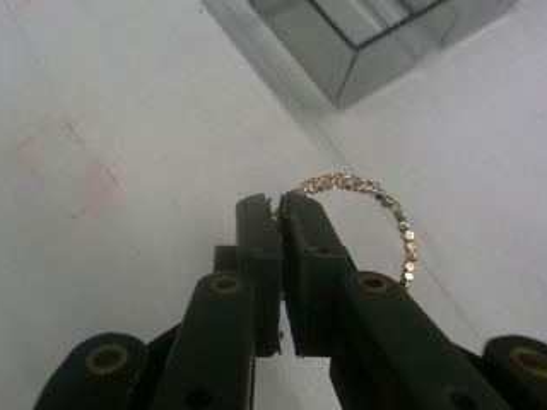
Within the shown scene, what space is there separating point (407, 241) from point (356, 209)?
23 millimetres

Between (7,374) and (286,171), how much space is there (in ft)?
0.429

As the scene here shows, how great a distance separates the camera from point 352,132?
165mm

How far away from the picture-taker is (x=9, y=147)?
15.1cm

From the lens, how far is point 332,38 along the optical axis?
13.1 cm

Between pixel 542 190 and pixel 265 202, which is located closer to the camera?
pixel 265 202

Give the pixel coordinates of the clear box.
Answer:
(358, 46)

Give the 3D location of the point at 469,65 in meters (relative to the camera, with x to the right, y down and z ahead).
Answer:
(0.091, -0.065, 0.181)

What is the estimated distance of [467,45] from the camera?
0.185 meters

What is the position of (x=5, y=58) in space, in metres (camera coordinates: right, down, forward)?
(-0.126, -0.069, 0.163)

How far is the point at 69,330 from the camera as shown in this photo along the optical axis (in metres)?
0.132

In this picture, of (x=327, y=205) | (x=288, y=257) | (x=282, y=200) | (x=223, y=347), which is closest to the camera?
(x=223, y=347)

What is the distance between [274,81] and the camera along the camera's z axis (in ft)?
0.557

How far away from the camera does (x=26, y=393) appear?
0.412ft

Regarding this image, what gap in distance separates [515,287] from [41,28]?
0.237 metres

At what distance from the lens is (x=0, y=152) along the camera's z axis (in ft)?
0.492

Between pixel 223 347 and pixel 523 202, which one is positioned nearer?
pixel 223 347

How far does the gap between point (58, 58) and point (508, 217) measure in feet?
0.688
